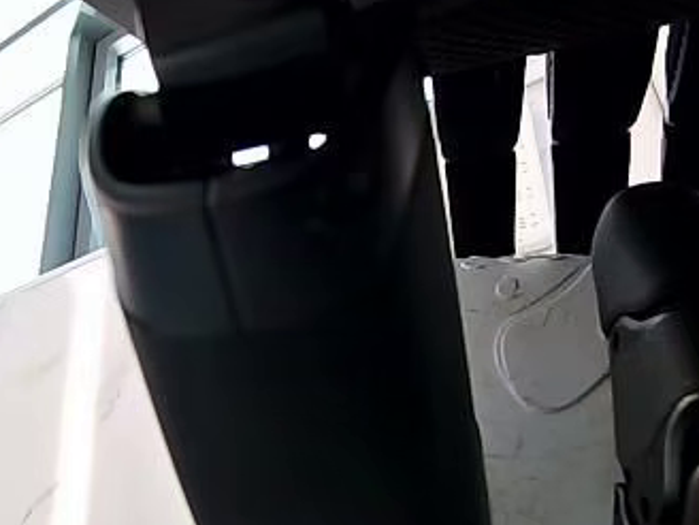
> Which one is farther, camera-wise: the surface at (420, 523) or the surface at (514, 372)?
the surface at (514, 372)
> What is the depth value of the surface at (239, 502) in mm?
58 millimetres
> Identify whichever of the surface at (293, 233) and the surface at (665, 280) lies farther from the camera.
the surface at (665, 280)
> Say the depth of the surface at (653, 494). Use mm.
65 millimetres
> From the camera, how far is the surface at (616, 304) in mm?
83 millimetres
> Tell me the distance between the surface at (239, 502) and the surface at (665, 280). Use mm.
53 millimetres
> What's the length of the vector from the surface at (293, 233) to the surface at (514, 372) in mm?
67 millimetres
